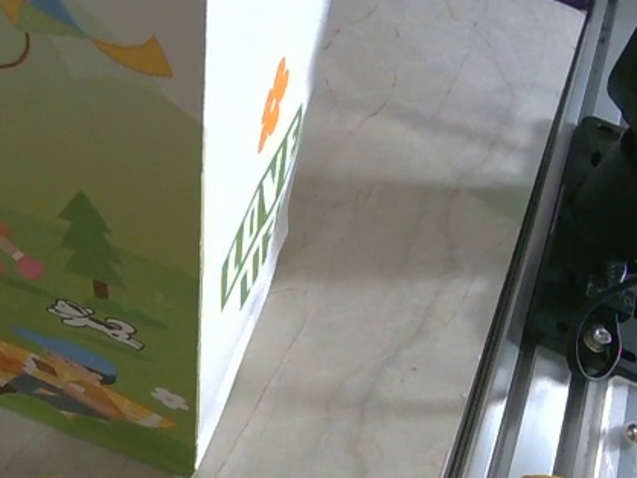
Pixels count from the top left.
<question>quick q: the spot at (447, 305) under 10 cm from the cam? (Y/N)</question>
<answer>N.</answer>
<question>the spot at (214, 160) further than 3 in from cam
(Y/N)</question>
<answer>Y.</answer>
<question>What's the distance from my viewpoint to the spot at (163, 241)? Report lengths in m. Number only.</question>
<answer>0.127</answer>
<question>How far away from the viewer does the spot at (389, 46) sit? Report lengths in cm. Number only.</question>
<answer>46.7</answer>
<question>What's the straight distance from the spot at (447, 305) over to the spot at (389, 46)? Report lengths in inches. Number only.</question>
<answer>8.9</answer>
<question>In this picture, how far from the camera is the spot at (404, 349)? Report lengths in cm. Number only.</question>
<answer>31.2</answer>
